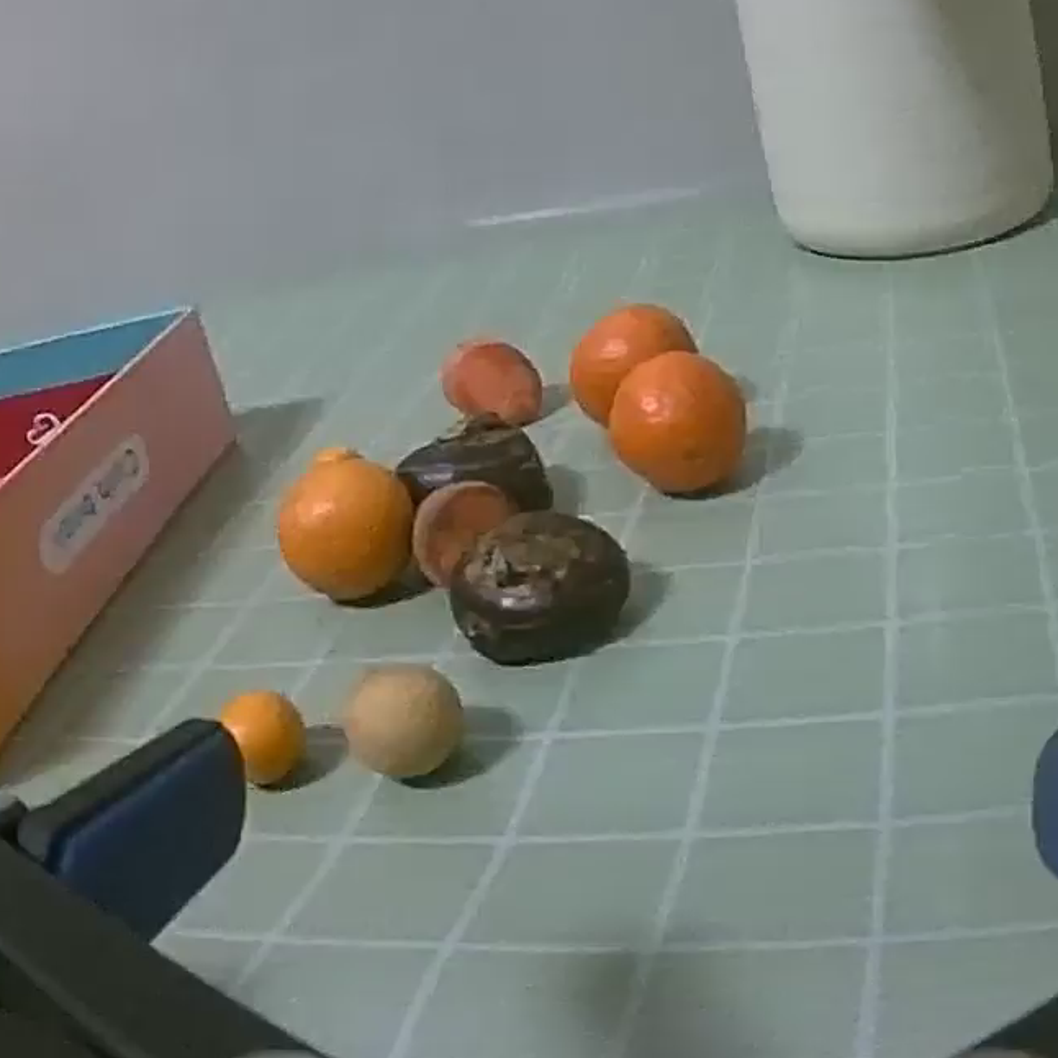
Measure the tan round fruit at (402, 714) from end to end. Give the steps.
True size ≈ 2.4 cm
Endpoints: (402, 665), (402, 778)
Size in pixels = 778 − 665 = 113 px
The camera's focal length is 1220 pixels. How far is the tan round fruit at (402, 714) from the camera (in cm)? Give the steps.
Depth = focal length × true size ÷ size in pixels = 1220 × 2.4 ÷ 113 = 25.9 cm
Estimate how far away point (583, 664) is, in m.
0.28
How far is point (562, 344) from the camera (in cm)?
49.4
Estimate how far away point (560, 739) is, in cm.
25.8
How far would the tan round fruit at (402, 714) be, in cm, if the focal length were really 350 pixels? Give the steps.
Depth = focal length × true size ÷ size in pixels = 350 × 2.4 ÷ 113 = 7.4 cm
